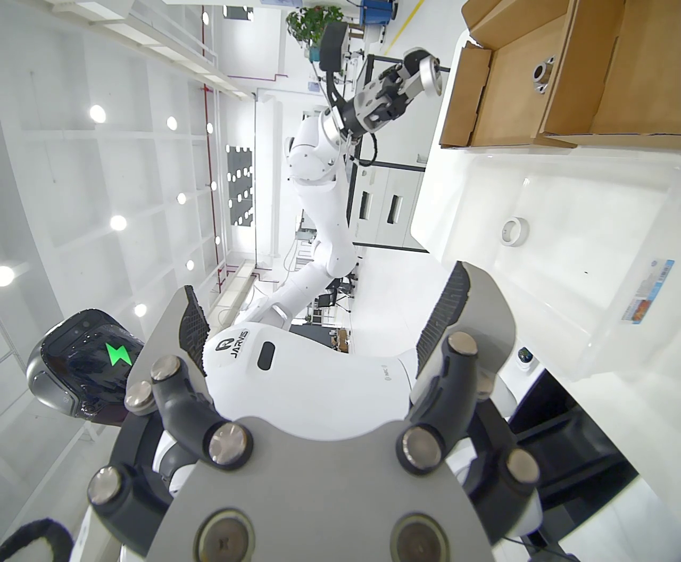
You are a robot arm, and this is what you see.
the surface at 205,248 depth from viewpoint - 20.5ft
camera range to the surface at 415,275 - 8.9ft
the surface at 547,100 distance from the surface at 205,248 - 22.3ft
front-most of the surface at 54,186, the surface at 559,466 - The surface at 559,466
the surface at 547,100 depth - 1.0ft
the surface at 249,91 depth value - 19.0ft
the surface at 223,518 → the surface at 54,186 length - 14.7ft
